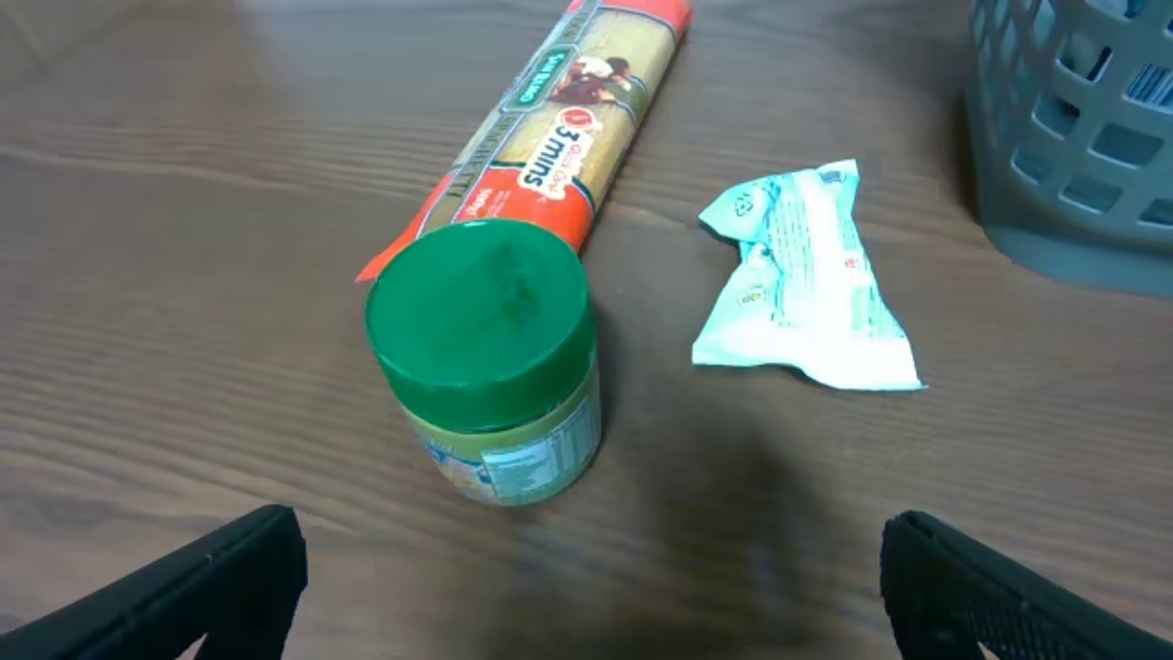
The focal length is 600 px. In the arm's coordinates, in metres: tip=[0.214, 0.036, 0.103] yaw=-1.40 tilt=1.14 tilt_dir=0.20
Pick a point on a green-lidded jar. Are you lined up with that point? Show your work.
Green-lidded jar: at (484, 374)
Going straight down, the gripper lands: below the picture
Gap right in the picture ~ -0.029 m
Gap up in the picture ~ 0.056 m
Picture right, in the arm's axes = (cos(yaw), sin(yaw)) = (cos(-1.40), sin(-1.40)) = (0.170, -0.985)
Picture up, in the arm's axes = (-sin(yaw), cos(yaw)) = (0.985, 0.170)
Move = gap right * picture right + gap up * picture up = -0.029 * (0.170, -0.985) + 0.056 * (0.985, 0.170) = (0.050, 0.038) m
New position = tip + move = (0.214, 0.036) + (0.050, 0.038) = (0.264, 0.074) m
Length of the move = sqrt(0.050**2 + 0.038**2) = 0.063 m
Lined up (within 0.02 m)? 0.063 >= 0.02, so no
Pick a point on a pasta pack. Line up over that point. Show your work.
Pasta pack: at (550, 136)
Going straight down, the gripper lands: below the picture
Gap right in the picture ~ -0.025 m
Gap up in the picture ~ 0.236 m
Picture right, in the arm's axes = (cos(yaw), sin(yaw)) = (cos(-1.40), sin(-1.40)) = (0.170, -0.985)
Picture up, in the arm's axes = (-sin(yaw), cos(yaw)) = (0.985, 0.170)
Move = gap right * picture right + gap up * picture up = -0.025 * (0.170, -0.985) + 0.236 * (0.985, 0.170) = (0.228, 0.065) m
New position = tip + move = (0.214, 0.036) + (0.228, 0.065) = (0.442, 0.101) m
Length of the move = sqrt(0.228**2 + 0.065**2) = 0.237 m
Lined up already (within 0.02 m)? 0.237 >= 0.02, so no
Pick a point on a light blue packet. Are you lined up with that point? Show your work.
Light blue packet: at (807, 275)
Going straight down, the gripper lands: below the picture
Gap right in the picture ~ 0.079 m
Gap up in the picture ~ 0.126 m
Picture right, in the arm's axes = (cos(yaw), sin(yaw)) = (cos(-1.40), sin(-1.40)) = (0.170, -0.985)
Picture up, in the arm's axes = (-sin(yaw), cos(yaw)) = (0.985, 0.170)
Move = gap right * picture right + gap up * picture up = 0.079 * (0.170, -0.985) + 0.126 * (0.985, 0.170) = (0.138, -0.056) m
New position = tip + move = (0.214, 0.036) + (0.138, -0.056) = (0.352, -0.020) m
Length of the move = sqrt(0.138**2 + (-0.056)**2) = 0.149 m
Lined up (within 0.02 m)? 0.149 >= 0.02, so no
